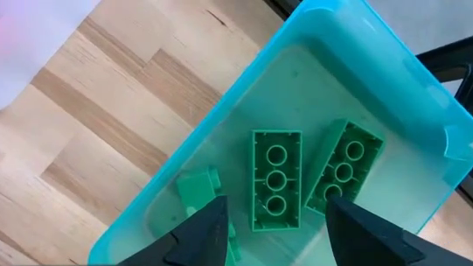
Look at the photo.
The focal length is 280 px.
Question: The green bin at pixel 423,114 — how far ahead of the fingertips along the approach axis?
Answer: 3.0 inches

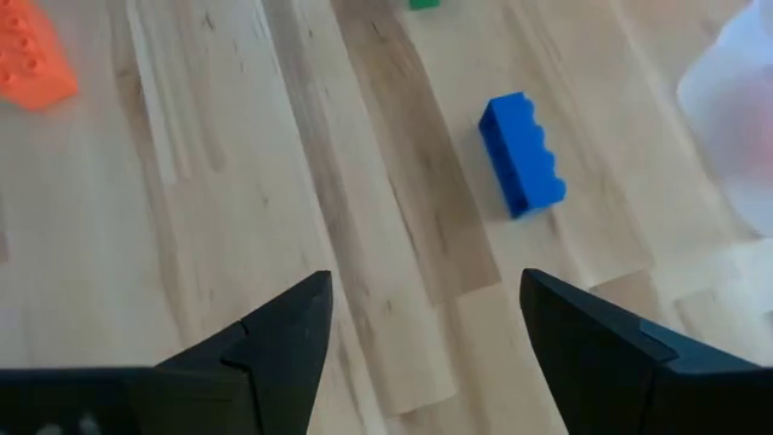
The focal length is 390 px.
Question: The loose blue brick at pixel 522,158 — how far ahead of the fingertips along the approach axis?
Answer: 4.3 inches

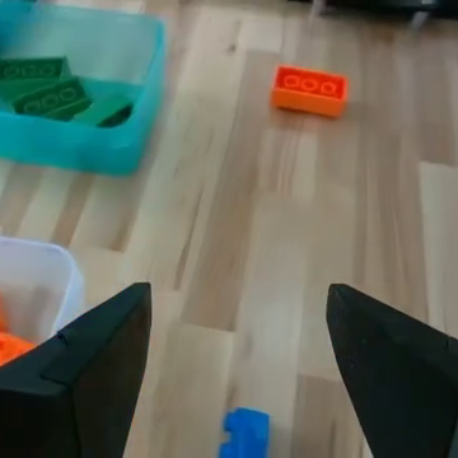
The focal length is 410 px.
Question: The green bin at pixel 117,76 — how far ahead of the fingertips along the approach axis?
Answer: 12.7 inches

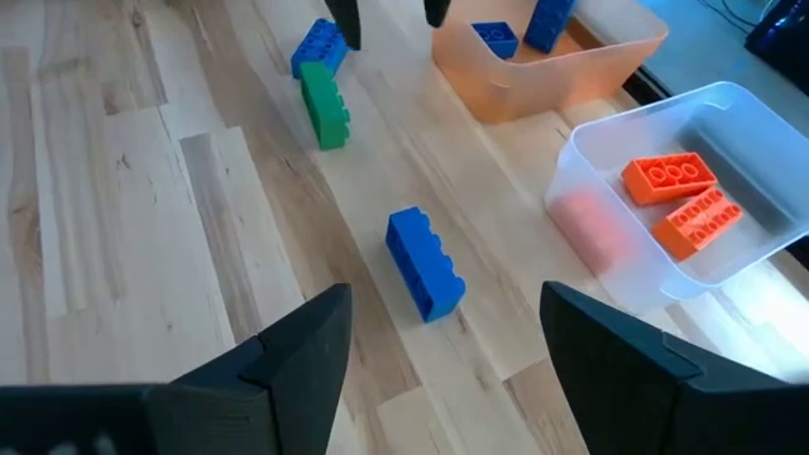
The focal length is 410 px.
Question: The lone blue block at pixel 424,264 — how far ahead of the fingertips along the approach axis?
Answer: 4.8 inches

